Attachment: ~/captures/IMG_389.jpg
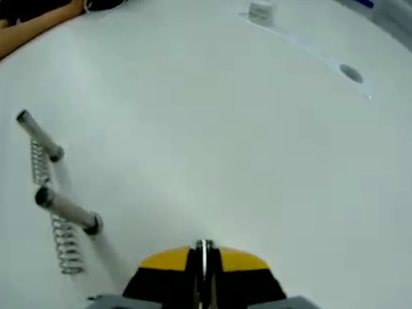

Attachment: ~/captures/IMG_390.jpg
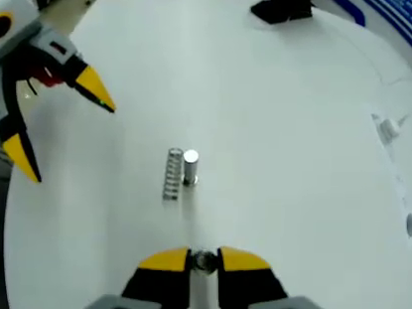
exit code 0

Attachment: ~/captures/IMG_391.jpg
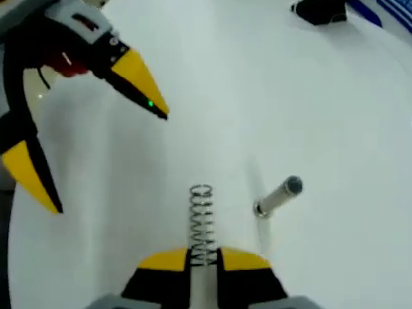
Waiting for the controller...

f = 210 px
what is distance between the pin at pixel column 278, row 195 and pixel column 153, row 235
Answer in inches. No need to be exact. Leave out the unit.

4

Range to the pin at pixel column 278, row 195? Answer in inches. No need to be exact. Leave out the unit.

5

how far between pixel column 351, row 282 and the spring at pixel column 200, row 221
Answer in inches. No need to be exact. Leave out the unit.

6

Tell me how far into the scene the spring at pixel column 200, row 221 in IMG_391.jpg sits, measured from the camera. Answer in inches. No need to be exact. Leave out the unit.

6

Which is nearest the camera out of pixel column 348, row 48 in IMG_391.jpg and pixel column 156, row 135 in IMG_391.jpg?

pixel column 156, row 135 in IMG_391.jpg

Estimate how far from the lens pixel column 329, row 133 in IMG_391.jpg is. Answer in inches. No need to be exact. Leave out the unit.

8

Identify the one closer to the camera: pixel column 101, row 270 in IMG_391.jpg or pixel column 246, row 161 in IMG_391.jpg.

pixel column 101, row 270 in IMG_391.jpg

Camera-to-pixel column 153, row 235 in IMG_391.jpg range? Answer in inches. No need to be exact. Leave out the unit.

6

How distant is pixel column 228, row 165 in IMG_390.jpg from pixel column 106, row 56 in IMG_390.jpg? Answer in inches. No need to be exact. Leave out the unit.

10

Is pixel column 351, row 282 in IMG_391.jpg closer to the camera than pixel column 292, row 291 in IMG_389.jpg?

no

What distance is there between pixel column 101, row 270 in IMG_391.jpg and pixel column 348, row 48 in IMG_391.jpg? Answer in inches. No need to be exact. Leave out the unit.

20

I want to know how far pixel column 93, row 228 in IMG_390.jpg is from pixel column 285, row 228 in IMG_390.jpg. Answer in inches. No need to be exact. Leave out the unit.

8

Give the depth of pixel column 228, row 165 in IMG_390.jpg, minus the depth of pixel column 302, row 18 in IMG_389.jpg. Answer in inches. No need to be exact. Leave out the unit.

-4

